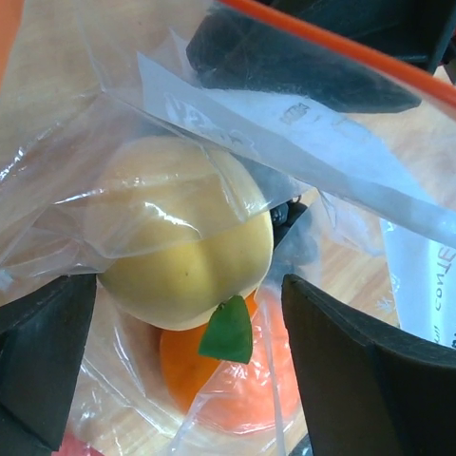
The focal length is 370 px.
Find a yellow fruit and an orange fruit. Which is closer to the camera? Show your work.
Yellow fruit: pixel (171, 190), depth ~ 14.3 cm
Orange fruit: pixel (188, 370), depth ~ 19.4 cm
Depths: 14.3 < 19.4
Closer to the camera: yellow fruit
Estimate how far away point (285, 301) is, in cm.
14.3
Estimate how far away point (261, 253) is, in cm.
15.2
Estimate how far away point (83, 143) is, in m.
0.181
